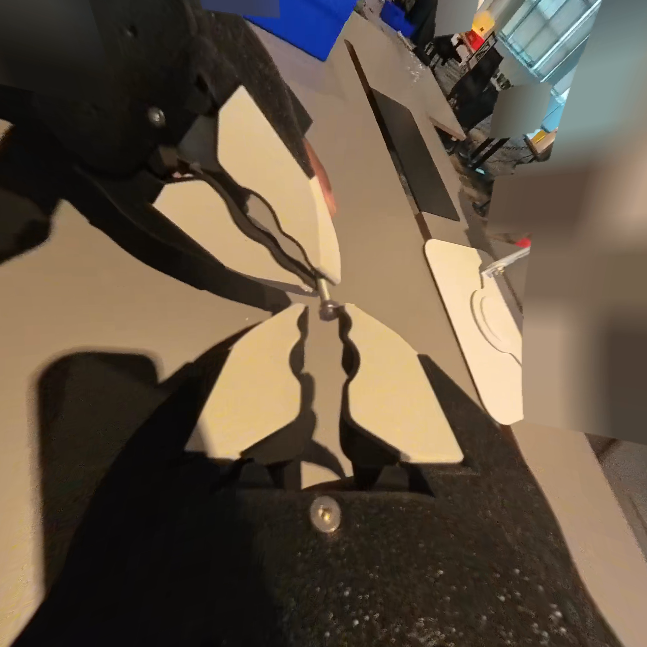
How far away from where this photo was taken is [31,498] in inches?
4.31

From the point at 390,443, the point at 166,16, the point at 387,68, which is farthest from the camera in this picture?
the point at 387,68

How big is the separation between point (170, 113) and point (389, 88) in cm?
54.6

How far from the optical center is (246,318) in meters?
0.185

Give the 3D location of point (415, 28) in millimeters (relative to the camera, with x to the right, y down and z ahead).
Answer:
(903, -2895, 2660)

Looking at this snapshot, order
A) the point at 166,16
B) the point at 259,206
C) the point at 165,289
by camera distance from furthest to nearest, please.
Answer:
the point at 259,206 > the point at 165,289 > the point at 166,16

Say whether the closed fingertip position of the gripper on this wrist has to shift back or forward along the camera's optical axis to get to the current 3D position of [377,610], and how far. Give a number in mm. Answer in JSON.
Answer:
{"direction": "back", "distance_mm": 105}

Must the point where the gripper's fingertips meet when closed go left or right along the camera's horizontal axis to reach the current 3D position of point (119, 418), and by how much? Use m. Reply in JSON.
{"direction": "left", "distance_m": 0.099}

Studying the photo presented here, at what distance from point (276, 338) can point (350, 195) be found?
25.5 cm

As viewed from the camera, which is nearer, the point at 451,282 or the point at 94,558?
the point at 94,558

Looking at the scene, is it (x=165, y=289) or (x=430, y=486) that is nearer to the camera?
(x=430, y=486)

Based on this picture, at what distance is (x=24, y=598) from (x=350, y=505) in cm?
14.2

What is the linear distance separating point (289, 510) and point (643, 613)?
46.8 cm

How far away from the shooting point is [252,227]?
13.7 centimetres

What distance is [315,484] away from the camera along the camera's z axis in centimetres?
16.6

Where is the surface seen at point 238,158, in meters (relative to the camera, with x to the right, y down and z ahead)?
(-0.036, -0.069, 0.114)

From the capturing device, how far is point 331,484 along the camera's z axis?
170mm

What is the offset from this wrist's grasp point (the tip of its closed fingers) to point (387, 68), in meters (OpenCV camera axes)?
(0.124, -0.483, 0.382)

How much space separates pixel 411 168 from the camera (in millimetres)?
403

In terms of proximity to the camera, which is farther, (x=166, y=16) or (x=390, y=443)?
(x=166, y=16)

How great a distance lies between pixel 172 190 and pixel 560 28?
8.098m

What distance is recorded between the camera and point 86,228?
0.521 feet

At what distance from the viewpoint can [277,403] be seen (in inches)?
2.91

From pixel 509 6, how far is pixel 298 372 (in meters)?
7.990

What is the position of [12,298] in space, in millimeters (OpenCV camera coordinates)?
(-150, -12, 131)

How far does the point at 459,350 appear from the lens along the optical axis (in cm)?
28.9

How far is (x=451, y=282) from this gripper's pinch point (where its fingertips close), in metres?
0.244
